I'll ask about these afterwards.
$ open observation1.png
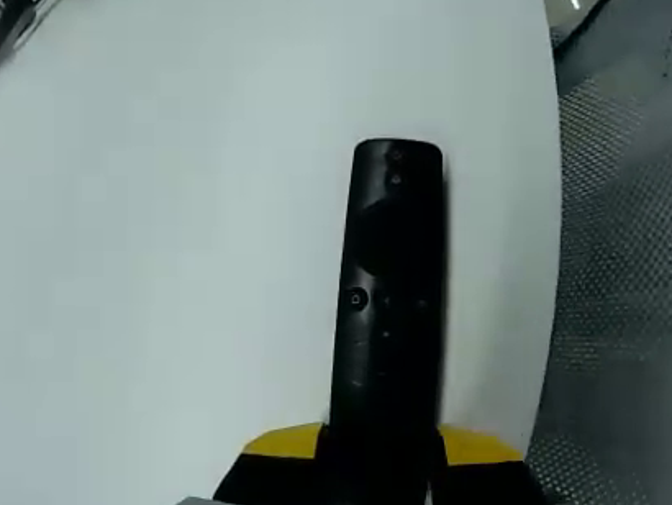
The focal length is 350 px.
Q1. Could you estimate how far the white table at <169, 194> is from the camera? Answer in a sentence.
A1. The camera is separated from the white table at <169, 194> by 160 mm.

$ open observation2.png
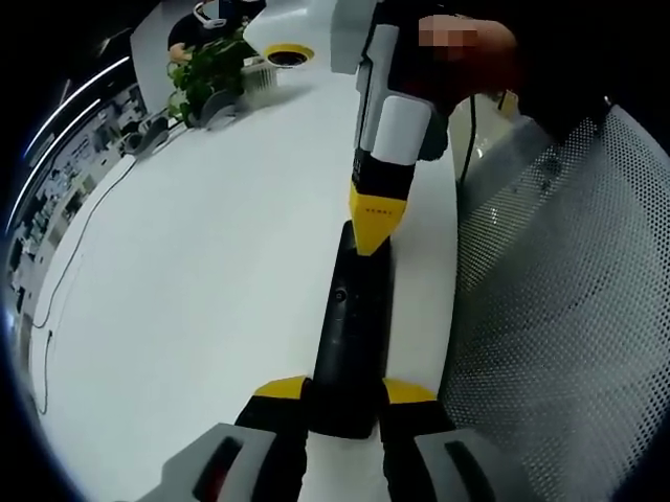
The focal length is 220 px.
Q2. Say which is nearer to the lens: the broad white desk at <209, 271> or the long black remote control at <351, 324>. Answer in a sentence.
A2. Between the long black remote control at <351, 324> and the broad white desk at <209, 271>, the nearer to the camera turns out to be the long black remote control.

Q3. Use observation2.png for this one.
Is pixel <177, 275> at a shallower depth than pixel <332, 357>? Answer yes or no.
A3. No.

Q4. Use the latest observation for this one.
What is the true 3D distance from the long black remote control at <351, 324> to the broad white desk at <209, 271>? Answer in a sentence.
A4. The segment joining the long black remote control at <351, 324> and the broad white desk at <209, 271> has a length of 131 mm.

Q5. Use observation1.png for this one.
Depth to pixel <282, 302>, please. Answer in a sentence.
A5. Judging by eye, pixel <282, 302> is 140 mm from the camera.

